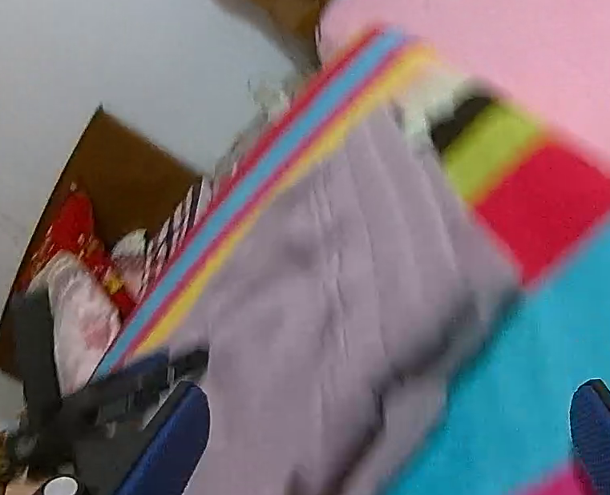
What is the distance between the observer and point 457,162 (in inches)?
8.79

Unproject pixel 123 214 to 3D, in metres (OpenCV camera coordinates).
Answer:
(-0.685, -0.124, 1.773)

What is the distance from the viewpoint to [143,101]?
1.61m

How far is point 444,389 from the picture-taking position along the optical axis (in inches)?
5.99

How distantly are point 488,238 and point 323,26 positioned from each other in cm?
114.0

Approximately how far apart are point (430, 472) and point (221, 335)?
0.19 metres

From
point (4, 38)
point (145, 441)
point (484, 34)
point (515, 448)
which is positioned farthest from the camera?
point (4, 38)

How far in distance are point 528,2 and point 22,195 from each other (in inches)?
73.20

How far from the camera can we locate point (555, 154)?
0.568 feet

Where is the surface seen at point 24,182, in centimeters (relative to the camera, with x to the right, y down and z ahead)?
(-109.7, -25.0, 169.1)

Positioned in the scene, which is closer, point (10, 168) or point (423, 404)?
point (423, 404)

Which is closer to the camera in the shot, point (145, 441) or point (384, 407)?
point (145, 441)

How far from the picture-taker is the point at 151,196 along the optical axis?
5.763 feet

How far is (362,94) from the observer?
0.40 meters

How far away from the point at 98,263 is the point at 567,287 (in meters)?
1.62

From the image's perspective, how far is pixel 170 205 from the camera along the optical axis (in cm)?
178.1

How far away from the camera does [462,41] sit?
1.626 feet

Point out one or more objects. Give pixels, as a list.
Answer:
- pants (329, 287)
